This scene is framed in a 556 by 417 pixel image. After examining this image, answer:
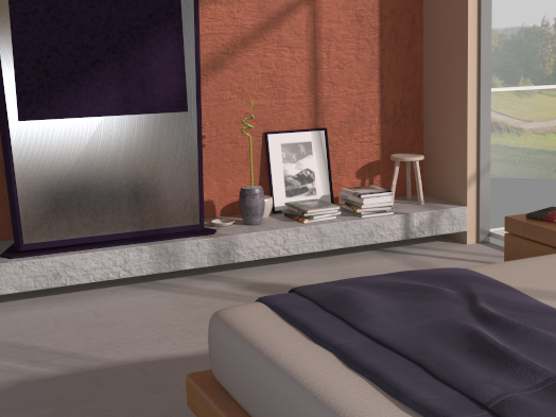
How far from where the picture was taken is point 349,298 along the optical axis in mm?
3216

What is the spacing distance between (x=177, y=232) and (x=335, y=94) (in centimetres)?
156

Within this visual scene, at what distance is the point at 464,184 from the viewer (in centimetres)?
647

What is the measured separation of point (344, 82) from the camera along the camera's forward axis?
6576 mm

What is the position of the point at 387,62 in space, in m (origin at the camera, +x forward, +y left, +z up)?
(6.68, -0.79, 1.05)

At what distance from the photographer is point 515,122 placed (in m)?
22.7

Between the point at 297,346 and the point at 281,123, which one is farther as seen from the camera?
the point at 281,123

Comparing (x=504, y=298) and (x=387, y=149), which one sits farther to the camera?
(x=387, y=149)

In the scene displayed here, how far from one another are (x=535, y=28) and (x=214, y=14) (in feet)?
57.7

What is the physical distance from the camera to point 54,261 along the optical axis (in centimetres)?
543

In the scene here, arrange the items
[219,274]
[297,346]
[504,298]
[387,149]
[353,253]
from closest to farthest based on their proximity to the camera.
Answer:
[297,346] < [504,298] < [219,274] < [353,253] < [387,149]

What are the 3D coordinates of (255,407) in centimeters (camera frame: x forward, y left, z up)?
(293, 7, -61)

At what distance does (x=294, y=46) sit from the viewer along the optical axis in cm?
639

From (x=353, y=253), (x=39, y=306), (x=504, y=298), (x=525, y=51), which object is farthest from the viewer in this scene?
(x=525, y=51)

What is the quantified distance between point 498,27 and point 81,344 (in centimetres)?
1937

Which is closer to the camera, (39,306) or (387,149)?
(39,306)

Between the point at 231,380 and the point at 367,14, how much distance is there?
4.03 m

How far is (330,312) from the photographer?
3199mm

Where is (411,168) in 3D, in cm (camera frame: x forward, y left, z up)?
(691, -99, 30)

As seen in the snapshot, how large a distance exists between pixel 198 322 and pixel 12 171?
53.8 inches

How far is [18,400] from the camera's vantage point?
13.5ft

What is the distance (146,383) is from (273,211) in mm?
2371

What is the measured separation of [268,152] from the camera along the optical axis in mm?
6402
